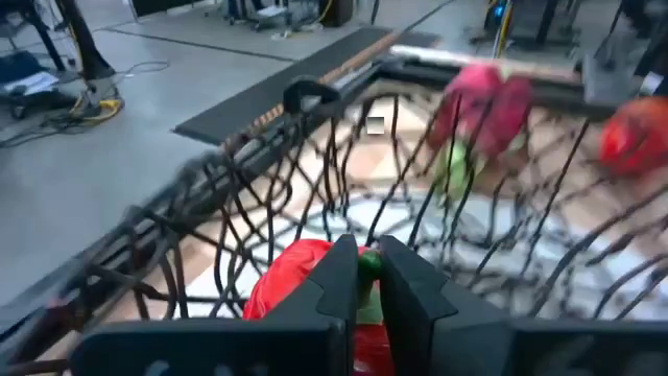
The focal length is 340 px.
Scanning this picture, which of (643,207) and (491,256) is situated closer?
(491,256)

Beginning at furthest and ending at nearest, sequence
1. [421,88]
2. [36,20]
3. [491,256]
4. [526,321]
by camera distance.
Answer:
[36,20]
[421,88]
[491,256]
[526,321]

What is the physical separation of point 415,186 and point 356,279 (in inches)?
10.25

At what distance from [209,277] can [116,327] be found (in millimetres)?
232

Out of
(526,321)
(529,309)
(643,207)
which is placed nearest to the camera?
(526,321)

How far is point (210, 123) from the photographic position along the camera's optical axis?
7.470 ft

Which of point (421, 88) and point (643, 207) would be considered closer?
point (643, 207)

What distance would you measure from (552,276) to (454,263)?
6.3 cm

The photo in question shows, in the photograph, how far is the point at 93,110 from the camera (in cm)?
250.4

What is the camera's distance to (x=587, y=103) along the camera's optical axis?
0.426 metres

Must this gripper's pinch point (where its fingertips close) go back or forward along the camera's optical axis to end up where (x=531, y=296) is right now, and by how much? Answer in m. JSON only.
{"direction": "forward", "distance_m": 0.115}

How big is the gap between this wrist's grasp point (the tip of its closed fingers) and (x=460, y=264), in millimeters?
165

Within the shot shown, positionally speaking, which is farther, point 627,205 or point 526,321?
point 627,205

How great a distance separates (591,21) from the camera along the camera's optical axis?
9.643 ft

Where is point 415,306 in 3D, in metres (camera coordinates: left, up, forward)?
(-0.016, -0.024, 0.070)

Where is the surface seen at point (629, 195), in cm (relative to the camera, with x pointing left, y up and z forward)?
(-26.6, -0.4, 30.4)

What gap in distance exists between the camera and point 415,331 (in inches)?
2.82

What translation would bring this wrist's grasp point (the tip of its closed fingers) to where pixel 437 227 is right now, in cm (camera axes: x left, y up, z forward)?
(-7.5, -1.1, 17.4)

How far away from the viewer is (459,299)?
65 millimetres

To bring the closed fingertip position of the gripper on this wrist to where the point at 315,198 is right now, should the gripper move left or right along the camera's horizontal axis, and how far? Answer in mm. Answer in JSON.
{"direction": "left", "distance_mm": 30}

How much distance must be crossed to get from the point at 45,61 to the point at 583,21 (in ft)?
15.596

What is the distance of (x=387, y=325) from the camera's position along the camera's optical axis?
94 millimetres

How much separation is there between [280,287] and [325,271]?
3.9cm

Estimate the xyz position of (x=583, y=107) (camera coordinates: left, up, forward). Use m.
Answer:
(-0.317, 0.108, 0.429)

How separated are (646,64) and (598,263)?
0.312m

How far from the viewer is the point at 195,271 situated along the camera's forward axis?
255 millimetres

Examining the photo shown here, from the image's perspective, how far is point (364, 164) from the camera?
0.364m
